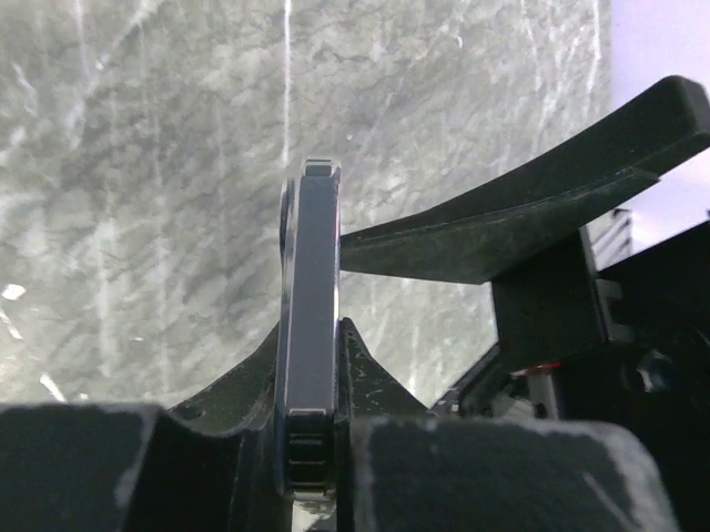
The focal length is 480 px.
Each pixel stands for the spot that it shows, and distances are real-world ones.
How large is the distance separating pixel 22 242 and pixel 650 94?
0.772 feet

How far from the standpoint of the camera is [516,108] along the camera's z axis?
425 millimetres

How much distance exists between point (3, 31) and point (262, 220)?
14.2 cm

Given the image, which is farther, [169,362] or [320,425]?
[169,362]

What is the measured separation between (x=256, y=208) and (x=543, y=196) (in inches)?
6.68

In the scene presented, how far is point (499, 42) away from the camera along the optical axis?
15.44 inches

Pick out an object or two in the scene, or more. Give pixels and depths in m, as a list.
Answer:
- phone (308,289): 0.093 m

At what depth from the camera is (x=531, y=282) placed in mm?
180

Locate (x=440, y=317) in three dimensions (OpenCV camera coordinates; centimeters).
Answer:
(7.3, 4.4, 41.0)

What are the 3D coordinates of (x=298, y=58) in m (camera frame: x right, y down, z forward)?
(-0.032, -0.118, 0.271)

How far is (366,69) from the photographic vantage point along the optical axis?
1.002 feet

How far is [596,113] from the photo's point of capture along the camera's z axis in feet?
1.745

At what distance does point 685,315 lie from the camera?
0.139 meters

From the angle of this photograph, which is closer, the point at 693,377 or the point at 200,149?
the point at 693,377

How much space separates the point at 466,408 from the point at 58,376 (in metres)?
0.349

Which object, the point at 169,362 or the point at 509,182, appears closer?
the point at 509,182

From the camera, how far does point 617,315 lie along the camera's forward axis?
6.16 inches

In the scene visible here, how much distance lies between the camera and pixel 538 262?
0.585 ft
